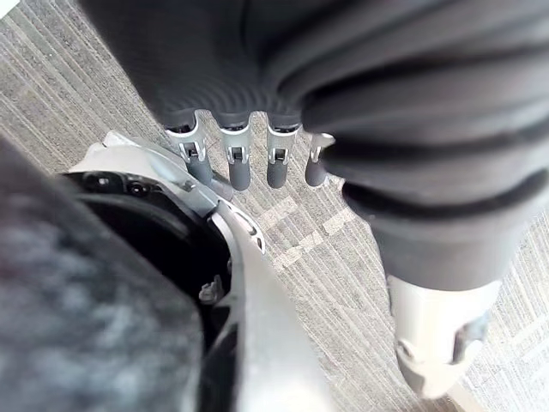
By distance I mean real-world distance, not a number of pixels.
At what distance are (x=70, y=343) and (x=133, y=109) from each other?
705 mm

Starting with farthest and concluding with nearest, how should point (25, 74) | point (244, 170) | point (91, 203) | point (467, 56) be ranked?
1. point (25, 74)
2. point (244, 170)
3. point (91, 203)
4. point (467, 56)

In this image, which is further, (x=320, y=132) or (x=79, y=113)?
(x=79, y=113)

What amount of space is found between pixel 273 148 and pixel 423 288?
0.136m

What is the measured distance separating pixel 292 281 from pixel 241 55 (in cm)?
73.3

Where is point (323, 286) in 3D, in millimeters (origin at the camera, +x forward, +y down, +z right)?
(771, 217, 121)

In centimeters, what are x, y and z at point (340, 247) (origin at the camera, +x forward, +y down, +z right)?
(74.7, 9.9, 16.4)

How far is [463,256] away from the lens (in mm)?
55

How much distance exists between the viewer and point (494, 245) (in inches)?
2.16

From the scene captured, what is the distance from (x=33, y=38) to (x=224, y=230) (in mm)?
773

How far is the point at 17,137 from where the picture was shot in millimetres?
590

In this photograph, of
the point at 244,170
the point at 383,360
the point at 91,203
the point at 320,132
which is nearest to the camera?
the point at 320,132

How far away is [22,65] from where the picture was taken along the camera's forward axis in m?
0.557

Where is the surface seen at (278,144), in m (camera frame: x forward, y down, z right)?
(0.173, -0.046, -0.003)

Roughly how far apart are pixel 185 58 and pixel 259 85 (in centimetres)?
1.9

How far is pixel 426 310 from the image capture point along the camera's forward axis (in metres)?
0.069

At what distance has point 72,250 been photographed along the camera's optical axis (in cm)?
4.2

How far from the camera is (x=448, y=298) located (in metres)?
0.063

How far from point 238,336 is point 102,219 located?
0.288 feet

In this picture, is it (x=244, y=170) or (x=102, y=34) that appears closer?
(x=102, y=34)

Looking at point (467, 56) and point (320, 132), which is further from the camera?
point (320, 132)

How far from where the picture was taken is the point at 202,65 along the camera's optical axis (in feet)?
0.219

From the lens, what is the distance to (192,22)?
0.052m
